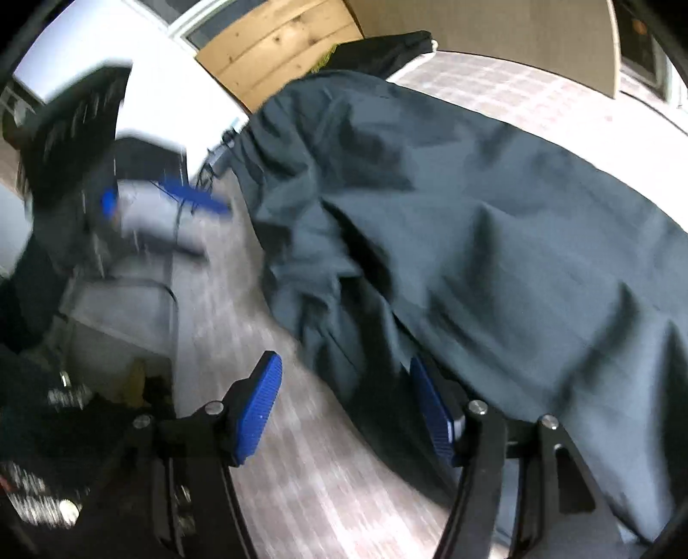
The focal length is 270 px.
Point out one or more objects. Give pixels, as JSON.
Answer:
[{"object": "trousers", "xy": [474, 224]}, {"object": "wooden board", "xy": [280, 39]}]

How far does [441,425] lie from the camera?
70 millimetres

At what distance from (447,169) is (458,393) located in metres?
0.123

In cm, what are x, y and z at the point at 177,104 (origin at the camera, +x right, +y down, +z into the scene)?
(-44.2, -48.3, 47.0)

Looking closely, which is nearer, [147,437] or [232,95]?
[147,437]

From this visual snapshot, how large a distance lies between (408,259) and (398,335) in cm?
3.6

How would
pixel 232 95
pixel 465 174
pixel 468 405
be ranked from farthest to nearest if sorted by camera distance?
pixel 232 95, pixel 465 174, pixel 468 405

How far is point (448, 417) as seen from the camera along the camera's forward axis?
0.220ft

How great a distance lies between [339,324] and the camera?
13.8 cm

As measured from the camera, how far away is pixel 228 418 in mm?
68

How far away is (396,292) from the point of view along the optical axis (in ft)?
0.404

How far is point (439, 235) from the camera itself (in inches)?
4.89

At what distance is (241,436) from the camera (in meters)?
0.064

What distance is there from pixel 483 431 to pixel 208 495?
0.070 meters

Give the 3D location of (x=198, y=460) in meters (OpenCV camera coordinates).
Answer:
(-0.036, 0.042, 0.047)

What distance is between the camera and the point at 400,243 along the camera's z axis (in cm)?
12.7

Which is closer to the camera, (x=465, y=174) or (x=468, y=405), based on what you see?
(x=468, y=405)

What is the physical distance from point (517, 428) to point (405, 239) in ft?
0.321
